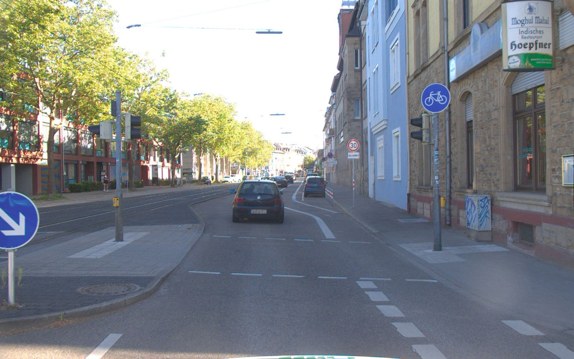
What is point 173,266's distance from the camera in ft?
27.3

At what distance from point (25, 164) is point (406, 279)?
42.5 meters

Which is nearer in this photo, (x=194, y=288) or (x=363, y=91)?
(x=194, y=288)

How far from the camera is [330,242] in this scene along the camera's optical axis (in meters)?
11.7

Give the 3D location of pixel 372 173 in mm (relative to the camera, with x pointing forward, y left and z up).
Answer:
(31300, -5240, 178)

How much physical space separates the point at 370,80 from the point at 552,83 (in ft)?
68.1

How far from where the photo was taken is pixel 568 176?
803 cm

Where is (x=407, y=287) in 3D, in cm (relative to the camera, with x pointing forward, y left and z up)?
(700, -168, -154)

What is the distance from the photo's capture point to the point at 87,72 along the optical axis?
115 ft

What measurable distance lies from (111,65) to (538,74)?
3418 cm

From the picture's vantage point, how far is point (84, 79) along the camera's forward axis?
34.4m

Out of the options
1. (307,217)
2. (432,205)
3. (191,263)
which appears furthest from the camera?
(307,217)

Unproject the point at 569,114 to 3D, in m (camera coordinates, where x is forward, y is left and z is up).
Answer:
(7.98, -4.59, 0.98)

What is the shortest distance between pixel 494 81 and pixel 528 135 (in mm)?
1428

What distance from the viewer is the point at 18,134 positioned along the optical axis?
134 feet

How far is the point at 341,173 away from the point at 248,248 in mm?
49860

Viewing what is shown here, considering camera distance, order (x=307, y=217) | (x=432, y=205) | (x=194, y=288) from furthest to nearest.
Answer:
(x=307, y=217)
(x=432, y=205)
(x=194, y=288)

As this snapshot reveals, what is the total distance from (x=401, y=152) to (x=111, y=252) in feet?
47.5

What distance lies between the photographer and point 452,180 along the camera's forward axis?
47.1ft

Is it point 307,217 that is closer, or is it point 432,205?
point 432,205

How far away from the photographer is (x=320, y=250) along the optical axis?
33.9 feet

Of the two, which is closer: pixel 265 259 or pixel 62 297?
pixel 62 297

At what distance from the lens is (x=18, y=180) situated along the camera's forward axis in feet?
144
